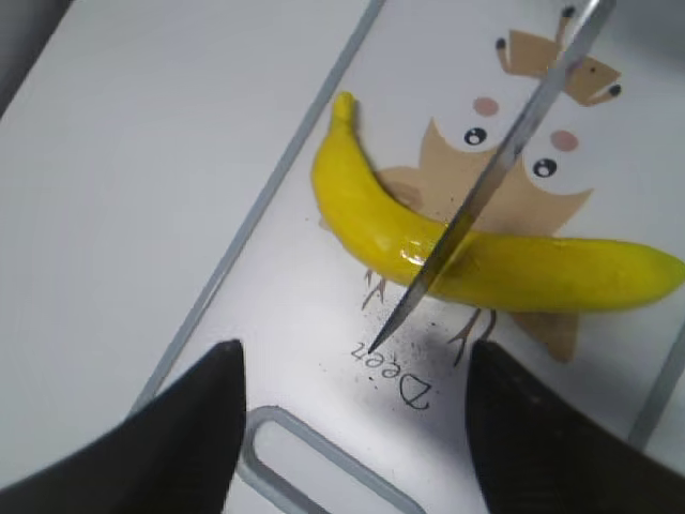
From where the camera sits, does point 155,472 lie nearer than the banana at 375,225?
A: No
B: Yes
B: Yes
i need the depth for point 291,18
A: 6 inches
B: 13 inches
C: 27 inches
B: 13 inches
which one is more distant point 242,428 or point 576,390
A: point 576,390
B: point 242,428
A: point 576,390
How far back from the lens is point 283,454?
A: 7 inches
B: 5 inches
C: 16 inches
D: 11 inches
D: 11 inches
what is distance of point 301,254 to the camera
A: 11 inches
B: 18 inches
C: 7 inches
A: 11 inches
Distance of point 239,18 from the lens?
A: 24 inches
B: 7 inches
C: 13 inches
C: 13 inches
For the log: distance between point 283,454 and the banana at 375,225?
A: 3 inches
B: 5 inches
B: 5 inches
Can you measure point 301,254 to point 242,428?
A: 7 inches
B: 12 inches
A: 7 inches
